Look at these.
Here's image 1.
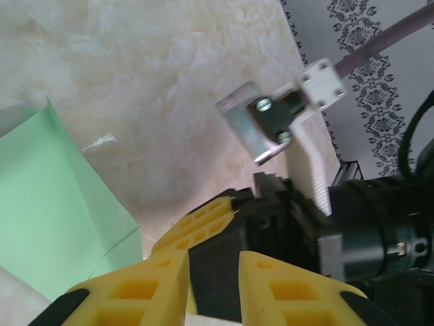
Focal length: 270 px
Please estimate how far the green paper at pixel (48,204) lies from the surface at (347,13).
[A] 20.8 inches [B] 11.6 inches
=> [A]
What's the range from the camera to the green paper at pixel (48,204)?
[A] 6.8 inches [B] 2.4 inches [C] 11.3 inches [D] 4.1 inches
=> [A]
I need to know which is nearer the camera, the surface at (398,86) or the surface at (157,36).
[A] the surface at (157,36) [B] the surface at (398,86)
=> [A]
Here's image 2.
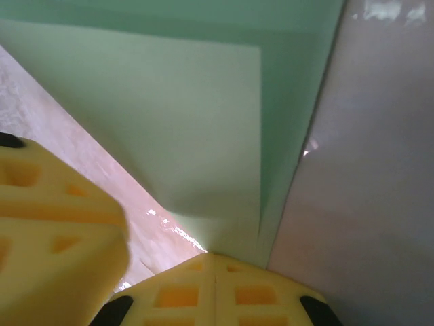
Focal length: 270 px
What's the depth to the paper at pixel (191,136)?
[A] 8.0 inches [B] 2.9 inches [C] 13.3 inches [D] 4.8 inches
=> [B]
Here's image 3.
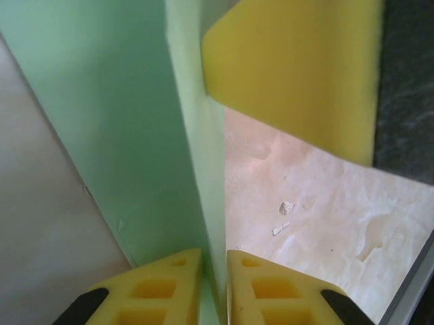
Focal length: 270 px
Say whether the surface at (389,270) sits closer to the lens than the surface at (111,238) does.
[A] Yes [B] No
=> [B]
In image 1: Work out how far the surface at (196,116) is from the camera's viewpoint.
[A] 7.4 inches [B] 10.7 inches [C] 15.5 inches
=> [B]
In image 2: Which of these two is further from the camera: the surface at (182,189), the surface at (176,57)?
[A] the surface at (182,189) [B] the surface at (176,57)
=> [A]
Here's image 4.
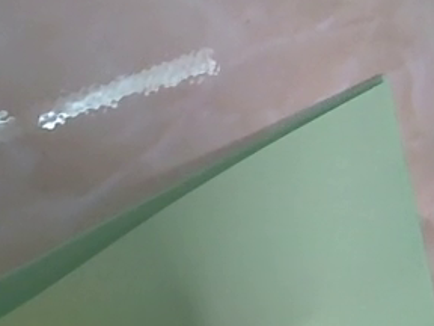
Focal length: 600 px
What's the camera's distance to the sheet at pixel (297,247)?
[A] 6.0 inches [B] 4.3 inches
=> [B]
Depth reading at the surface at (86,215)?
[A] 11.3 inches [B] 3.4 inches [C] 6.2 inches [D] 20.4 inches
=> [B]
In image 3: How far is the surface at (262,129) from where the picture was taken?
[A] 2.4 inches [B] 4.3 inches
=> [B]
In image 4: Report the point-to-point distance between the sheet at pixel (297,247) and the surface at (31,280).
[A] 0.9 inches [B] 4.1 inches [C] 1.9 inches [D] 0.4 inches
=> [C]
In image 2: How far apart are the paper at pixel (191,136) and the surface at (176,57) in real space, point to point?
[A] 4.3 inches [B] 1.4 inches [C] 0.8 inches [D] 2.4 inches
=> [C]
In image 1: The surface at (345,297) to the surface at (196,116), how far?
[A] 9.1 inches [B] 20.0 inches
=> [A]
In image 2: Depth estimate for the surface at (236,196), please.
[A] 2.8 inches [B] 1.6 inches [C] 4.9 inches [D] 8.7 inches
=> [A]
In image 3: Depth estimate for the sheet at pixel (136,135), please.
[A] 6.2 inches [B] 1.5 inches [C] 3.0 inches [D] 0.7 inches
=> [C]
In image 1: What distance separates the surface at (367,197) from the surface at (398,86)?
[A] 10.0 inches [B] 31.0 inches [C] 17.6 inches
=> [C]
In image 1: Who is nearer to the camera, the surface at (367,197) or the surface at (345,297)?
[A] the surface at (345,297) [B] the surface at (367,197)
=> [A]
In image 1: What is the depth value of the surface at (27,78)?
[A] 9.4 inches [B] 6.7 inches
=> [B]
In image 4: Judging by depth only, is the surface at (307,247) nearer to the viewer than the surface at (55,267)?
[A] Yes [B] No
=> [B]
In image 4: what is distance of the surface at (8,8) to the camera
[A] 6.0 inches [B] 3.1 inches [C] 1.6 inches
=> [B]
